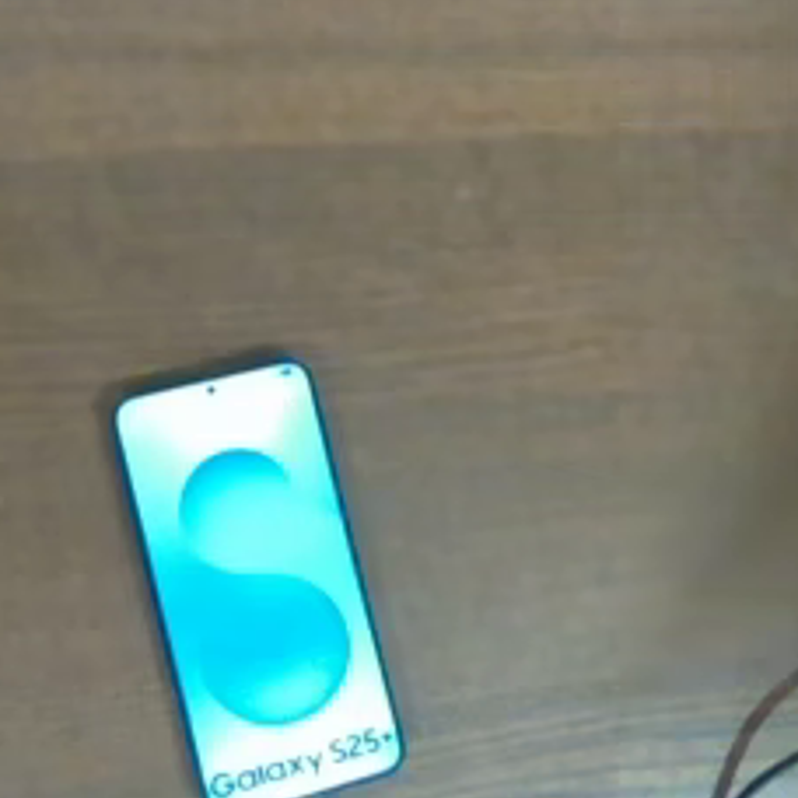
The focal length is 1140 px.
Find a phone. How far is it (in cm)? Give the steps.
Pixel: (222, 435)
Edges: (206, 380), (309, 794)
Span in pixels = √((309 − 206)² + (794 − 380)²) = 427 px
True span ≈ 15.6 cm
Depth = focal length × true span / span in pixels = 1140 × 15.6 / 427 = 41.6 cm
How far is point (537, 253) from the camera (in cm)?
46.2
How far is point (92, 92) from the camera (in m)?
0.432
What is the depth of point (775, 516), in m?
0.471
